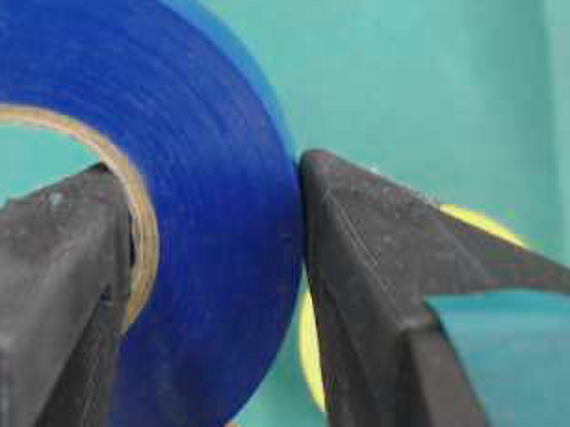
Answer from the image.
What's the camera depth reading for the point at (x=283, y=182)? 14.8 centimetres
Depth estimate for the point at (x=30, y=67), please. 14.1 centimetres
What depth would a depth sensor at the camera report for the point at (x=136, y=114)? 14.4 centimetres
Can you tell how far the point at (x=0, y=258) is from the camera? 10.2 centimetres
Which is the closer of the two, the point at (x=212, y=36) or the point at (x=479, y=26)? the point at (x=212, y=36)
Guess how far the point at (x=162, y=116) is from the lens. 14.4 centimetres
